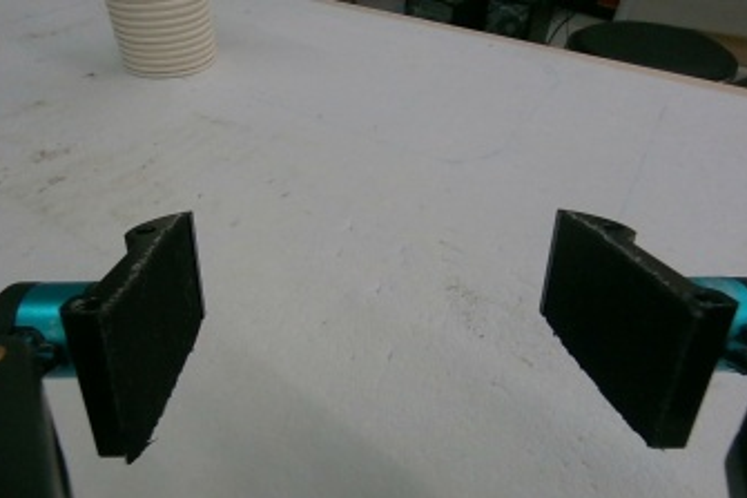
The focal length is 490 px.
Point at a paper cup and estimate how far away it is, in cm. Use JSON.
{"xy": [161, 27], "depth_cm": 33.8}
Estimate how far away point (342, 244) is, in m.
0.224
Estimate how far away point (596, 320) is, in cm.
9.4
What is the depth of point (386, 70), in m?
0.367
